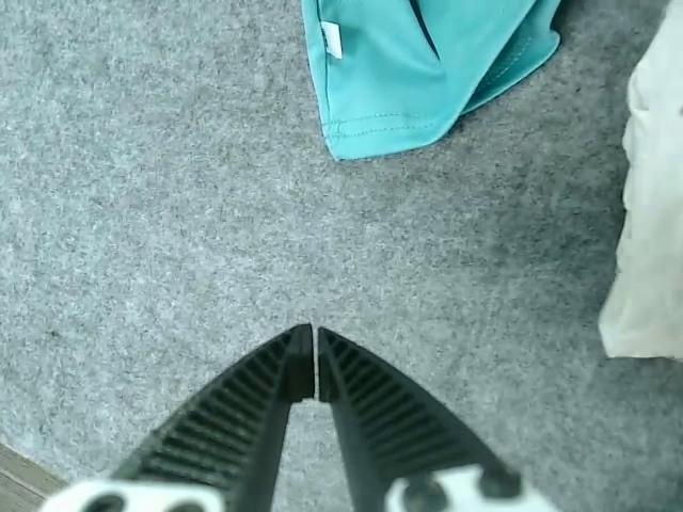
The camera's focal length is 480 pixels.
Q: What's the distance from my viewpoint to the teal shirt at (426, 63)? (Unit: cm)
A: 21.5cm.
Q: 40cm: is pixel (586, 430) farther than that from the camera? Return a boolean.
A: False
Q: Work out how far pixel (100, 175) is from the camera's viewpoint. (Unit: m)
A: 0.270m.
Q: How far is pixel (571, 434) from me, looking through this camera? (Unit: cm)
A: 20.9cm.
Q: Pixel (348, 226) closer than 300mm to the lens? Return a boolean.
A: True
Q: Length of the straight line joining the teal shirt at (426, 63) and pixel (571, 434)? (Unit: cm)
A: 17.5cm.
